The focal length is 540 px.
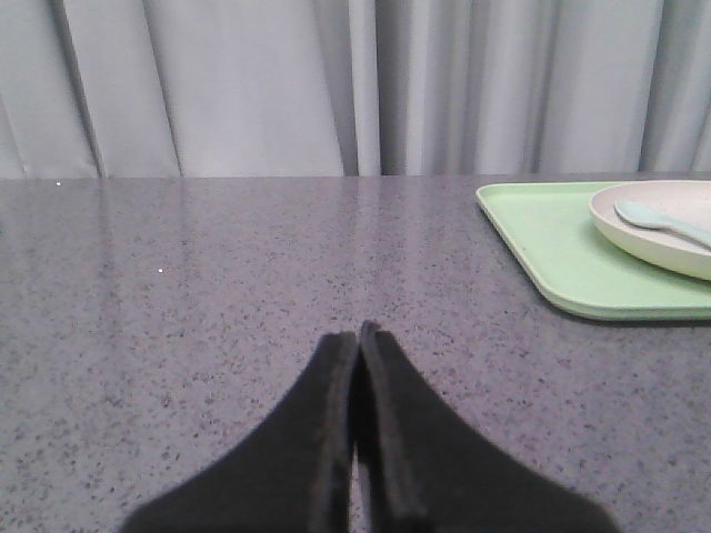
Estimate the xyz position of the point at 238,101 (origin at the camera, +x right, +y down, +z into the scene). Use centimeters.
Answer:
(-13.4, -15.9, 62.0)

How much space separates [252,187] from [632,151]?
0.448 metres

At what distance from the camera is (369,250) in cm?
43.1

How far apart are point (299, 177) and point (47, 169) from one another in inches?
11.61

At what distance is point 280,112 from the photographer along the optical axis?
624 mm

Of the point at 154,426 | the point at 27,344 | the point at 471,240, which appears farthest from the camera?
the point at 471,240

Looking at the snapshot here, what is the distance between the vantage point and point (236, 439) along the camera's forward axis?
232mm

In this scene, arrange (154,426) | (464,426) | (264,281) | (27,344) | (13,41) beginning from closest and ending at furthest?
(464,426), (154,426), (27,344), (264,281), (13,41)

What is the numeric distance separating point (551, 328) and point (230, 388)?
18.0 cm

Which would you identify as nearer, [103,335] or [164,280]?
[103,335]

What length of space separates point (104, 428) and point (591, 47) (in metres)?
0.600

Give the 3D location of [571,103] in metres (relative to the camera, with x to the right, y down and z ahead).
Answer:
(0.250, -0.160, 0.635)

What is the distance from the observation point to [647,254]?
36.7cm

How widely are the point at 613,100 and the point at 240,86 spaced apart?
0.424 m

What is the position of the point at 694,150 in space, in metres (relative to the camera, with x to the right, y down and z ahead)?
(0.401, -0.108, 0.651)

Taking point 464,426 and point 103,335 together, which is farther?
point 103,335

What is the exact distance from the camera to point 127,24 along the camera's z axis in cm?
57.9

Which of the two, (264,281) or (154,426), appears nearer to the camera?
(154,426)

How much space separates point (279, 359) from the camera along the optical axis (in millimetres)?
287

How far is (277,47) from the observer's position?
59.7 centimetres

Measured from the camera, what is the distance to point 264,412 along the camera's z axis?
247mm

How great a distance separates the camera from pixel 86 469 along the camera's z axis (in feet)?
0.718

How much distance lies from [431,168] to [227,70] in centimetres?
26.2
